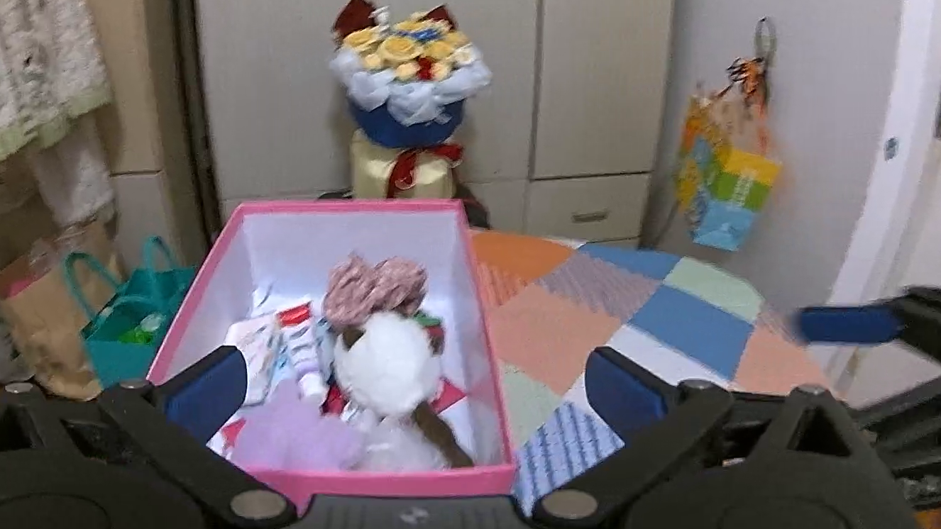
the white fluffy plush at <390, 371> measured width (cm)	7
camera depth of the pink box at <280, 246> (cm)	49
